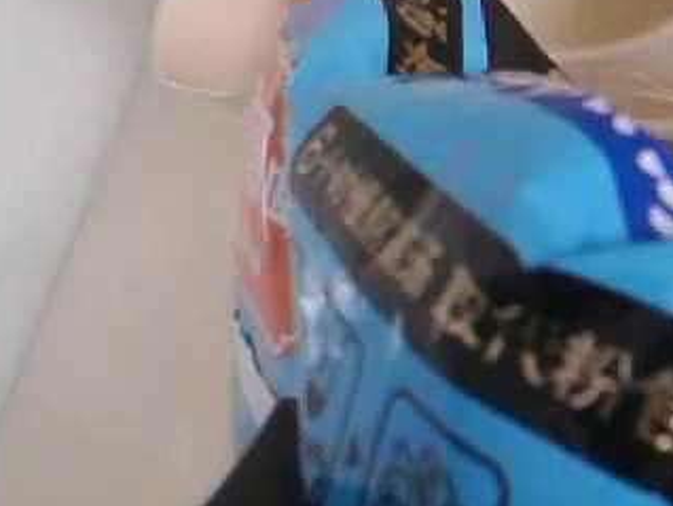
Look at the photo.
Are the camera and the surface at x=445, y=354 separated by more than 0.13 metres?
No.
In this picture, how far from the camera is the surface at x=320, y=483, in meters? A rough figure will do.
0.09 metres.
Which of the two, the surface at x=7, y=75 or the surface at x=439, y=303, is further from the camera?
The surface at x=7, y=75.
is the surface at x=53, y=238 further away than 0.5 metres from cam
Yes.
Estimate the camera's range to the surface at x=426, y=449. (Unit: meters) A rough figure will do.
0.08 metres.
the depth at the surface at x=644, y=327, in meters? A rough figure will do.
0.07 metres.
